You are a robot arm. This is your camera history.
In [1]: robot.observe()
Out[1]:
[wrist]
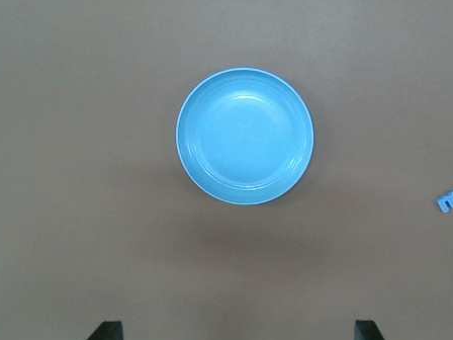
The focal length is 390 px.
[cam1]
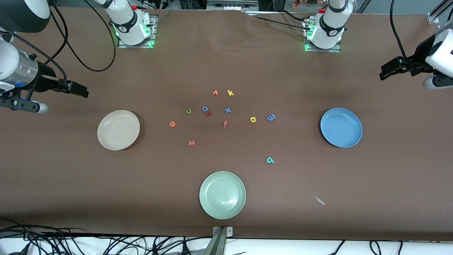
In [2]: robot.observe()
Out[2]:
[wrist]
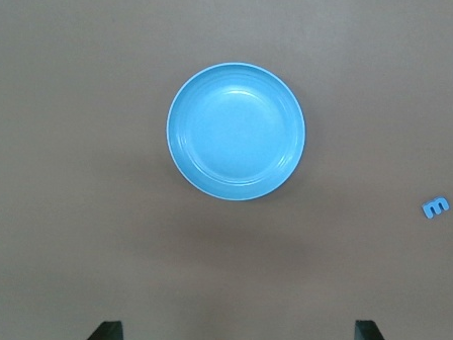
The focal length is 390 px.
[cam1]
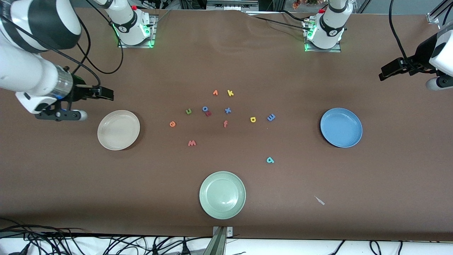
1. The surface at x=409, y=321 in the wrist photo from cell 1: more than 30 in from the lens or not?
nope
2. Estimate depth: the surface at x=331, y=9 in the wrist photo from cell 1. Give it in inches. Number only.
21.1
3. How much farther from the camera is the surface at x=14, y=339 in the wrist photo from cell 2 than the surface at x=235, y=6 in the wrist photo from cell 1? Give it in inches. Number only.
5.8
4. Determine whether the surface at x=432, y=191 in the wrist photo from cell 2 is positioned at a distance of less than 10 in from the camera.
nope
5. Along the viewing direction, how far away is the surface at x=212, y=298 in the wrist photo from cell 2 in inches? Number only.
25.6
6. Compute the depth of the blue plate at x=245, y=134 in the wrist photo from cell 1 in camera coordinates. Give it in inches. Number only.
22.9
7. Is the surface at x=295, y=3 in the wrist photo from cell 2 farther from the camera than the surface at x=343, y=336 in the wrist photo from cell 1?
nope
